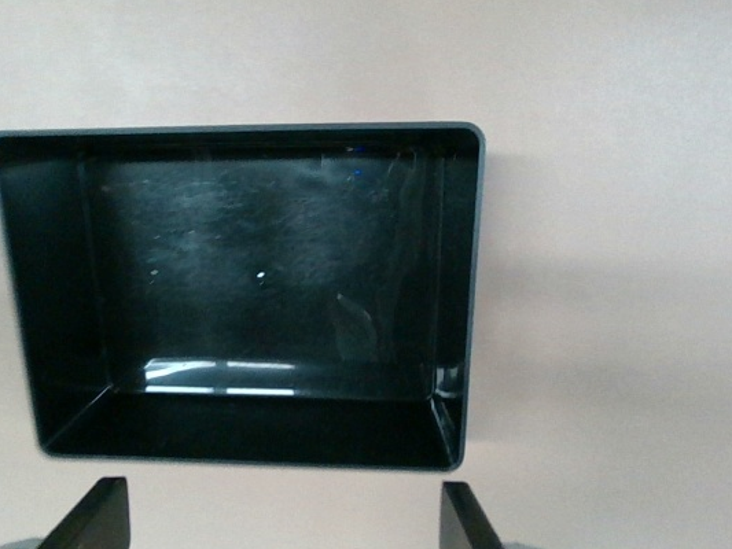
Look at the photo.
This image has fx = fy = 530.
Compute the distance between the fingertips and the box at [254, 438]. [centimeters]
24.0 centimeters

